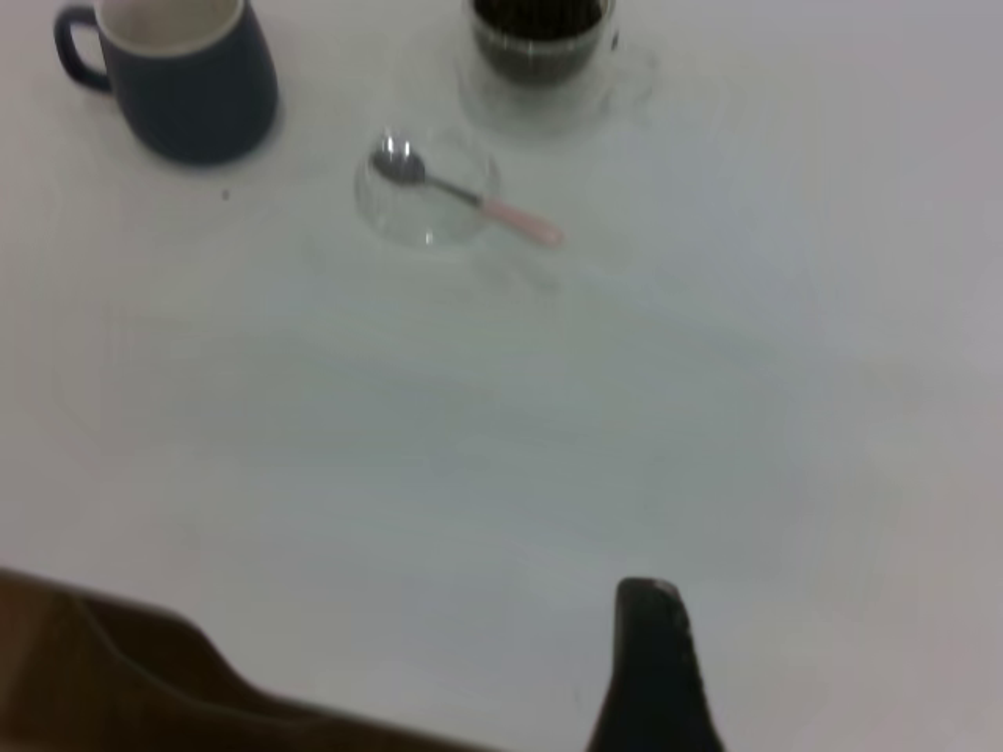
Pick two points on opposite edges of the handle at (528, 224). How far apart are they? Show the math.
True size ≈ 5.2 cm
Edges: (483, 201), (561, 241)
Size in pixels = sqrt((561 - 483)^2 + (241 - 201)^2) = 88 px
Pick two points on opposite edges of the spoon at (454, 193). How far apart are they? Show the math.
True size ≈ 11.9 cm
Edges: (376, 148), (544, 245)
Size in pixels = sqrt((544 - 376)^2 + (245 - 148)^2) = 194 px
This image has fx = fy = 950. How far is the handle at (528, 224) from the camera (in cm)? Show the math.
Distance = focal length * true size / size in pixels = 950 * 5.2 / 88 = 56.1 cm
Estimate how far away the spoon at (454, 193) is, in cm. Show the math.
Distance = focal length * true size / size in pixels = 950 * 11.9 / 194 = 58.3 cm
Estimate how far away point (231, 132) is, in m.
0.558
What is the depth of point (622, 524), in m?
0.473
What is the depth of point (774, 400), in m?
0.506
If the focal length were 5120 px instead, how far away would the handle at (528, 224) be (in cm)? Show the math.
Distance = focal length * true size / size in pixels = 5120 * 5.2 / 88 = 302.5 cm
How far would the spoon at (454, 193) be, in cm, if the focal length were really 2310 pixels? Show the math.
Distance = focal length * true size / size in pixels = 2310 * 11.9 / 194 = 141.7 cm
